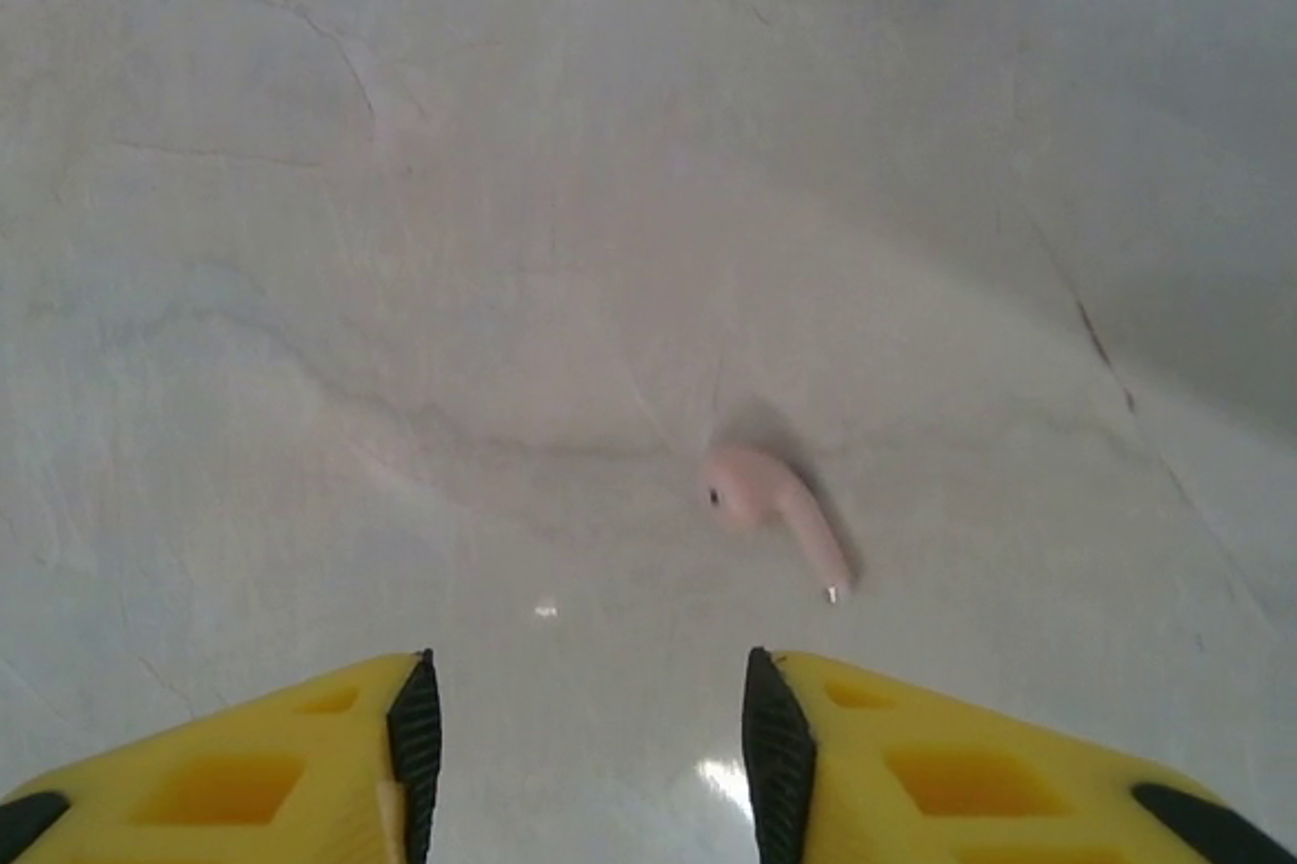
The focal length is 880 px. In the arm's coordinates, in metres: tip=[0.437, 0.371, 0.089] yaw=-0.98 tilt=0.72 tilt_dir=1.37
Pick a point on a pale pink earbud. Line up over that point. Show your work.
Pale pink earbud: pixel (756, 483)
Spot straight below the gripper: (805, 573)
Error right in the image ~ -0.009 m
Error up in the image ~ 0.016 m
Image right, in the arm's axes = (cos(yaw), sin(yaw)) = (cos(-0.98), sin(-0.98)) = (0.557, -0.830)
Image up, in the arm's axes = (-sin(yaw), cos(yaw)) = (0.830, 0.557)
Move = error right * image right + error up * image up = -0.009 * (0.557, -0.830) + 0.016 * (0.830, 0.557) = (0.008, 0.016) m
Goal = tip + move = (0.437, 0.371) + (0.008, 0.016) = (0.445, 0.387) m
Distance to move = sqrt(0.008**2 + 0.016**2) = 0.018 m
Lined up already (within 0.02 m)? 0.018 < 0.02, so yes
